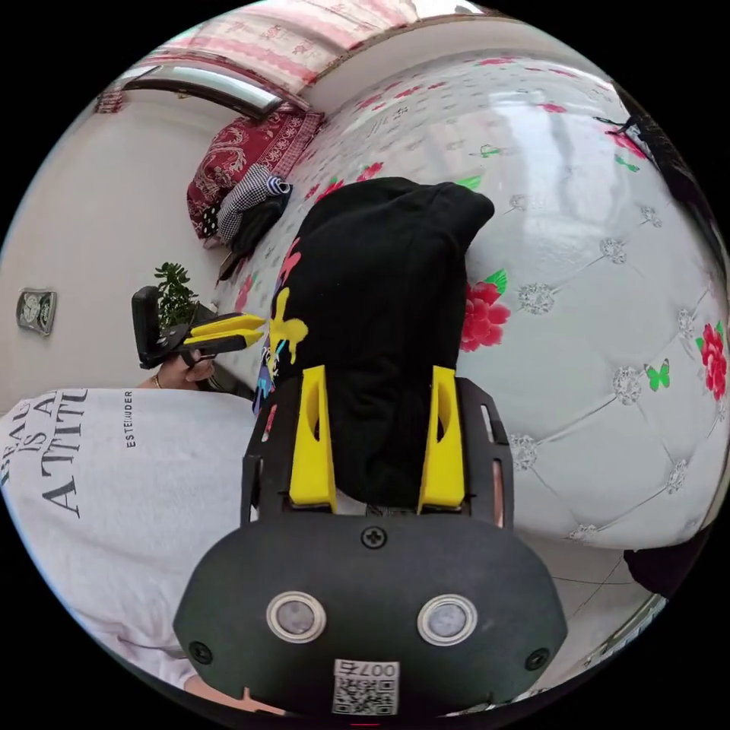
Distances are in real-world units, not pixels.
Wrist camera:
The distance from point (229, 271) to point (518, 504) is 75 inches.
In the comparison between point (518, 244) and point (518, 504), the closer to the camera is point (518, 504).
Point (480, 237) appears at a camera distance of 10 inches.
